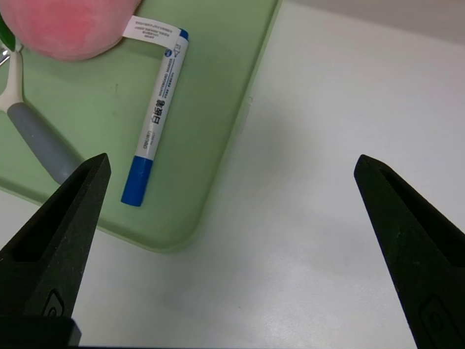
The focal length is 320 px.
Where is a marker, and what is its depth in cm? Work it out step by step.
Position in the image: (173, 55)
Opposite edges: (130, 205), (181, 29)
Apparent size = sqrt((181 - 130)^2 + (205 - 29)^2) = 183 px
True size: about 14.3 cm
Distance = focal length * true size / apparent size = 320 * 14.3 / 183 = 25.0 cm
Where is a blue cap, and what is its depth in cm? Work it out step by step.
Position in the image: (143, 164)
Opposite edges: (130, 205), (144, 157)
Apparent size = sqrt((144 - 130)^2 + (205 - 157)^2) = 50 px
True size: about 3.8 cm
Distance = focal length * true size / apparent size = 320 * 3.8 / 50 = 24.3 cm
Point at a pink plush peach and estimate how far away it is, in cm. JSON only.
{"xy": [68, 28], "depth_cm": 21.8}
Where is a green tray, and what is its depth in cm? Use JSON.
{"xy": [90, 94], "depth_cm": 27.4}
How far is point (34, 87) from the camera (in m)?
0.282
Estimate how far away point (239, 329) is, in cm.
24.4
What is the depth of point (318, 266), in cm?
24.1
